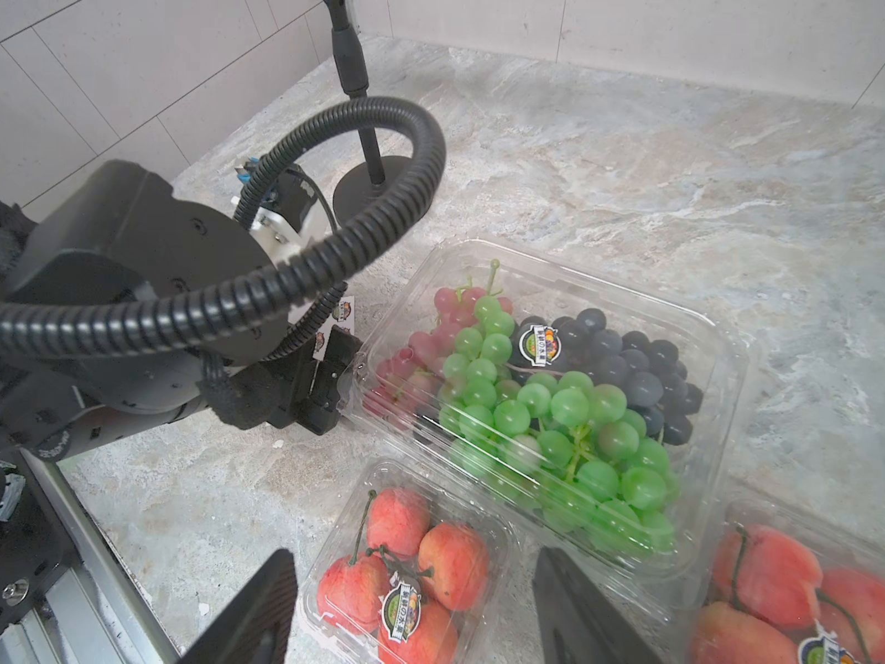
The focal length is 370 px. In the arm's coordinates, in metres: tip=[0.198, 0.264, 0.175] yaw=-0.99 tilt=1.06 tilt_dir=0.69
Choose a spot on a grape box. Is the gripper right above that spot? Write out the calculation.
Grape box: at (553, 403)
Where the gripper would land: (458, 595)
Offset right in the image: about 0.060 m
Offset up in the image: about 0.080 m
Image right, in the arm's axes = (cos(yaw), sin(yaw)) = (cos(-0.99), sin(-0.99)) = (0.549, -0.836)
Image up, in the arm's axes = (-sin(yaw), cos(yaw)) = (0.836, 0.549)
Move = offset right * image right + offset up * image up = 0.060 * (0.549, -0.836) + 0.080 * (0.836, 0.549) = (0.100, -0.006) m
Goal = tip + move = (0.198, 0.264) + (0.100, -0.006) = (0.298, 0.258) m
Length of the move = sqrt(0.100^2 + (-0.006)^2) = 0.100 m
Lined up (within 0.02 m)? 0.100 >= 0.02, so no
